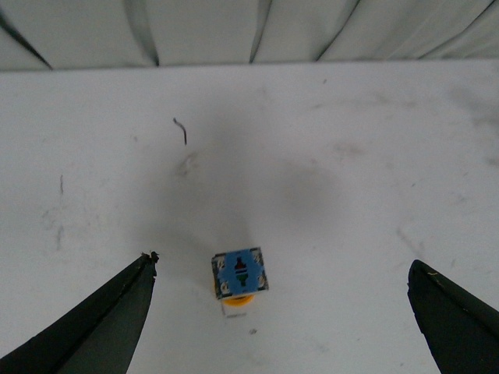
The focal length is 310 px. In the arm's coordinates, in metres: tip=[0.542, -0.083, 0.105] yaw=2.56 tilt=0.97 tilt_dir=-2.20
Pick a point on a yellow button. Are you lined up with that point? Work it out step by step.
Yellow button: at (241, 276)
Spot straight below the gripper: (247, 299)
Error right in the picture ≈ -0.004 m
Error up in the picture ≈ 0.014 m
Picture right, in the arm's axes = (cos(yaw), sin(yaw)) = (cos(2.56), sin(2.56)) = (-0.836, 0.549)
Picture up, in the arm's axes = (-sin(yaw), cos(yaw)) = (-0.549, -0.836)
Move = error right × picture right + error up × picture up = -0.004 × (-0.836, 0.549) + 0.014 × (-0.549, -0.836) = (-0.004, -0.014) m
Goal = tip + move = (0.542, -0.083) + (-0.004, -0.014) = (0.538, -0.097) m
Distance to move = √((-0.004)² + (-0.014)²) = 0.015 m
Lined up (within 0.02 m)? 0.015 < 0.02, so yes
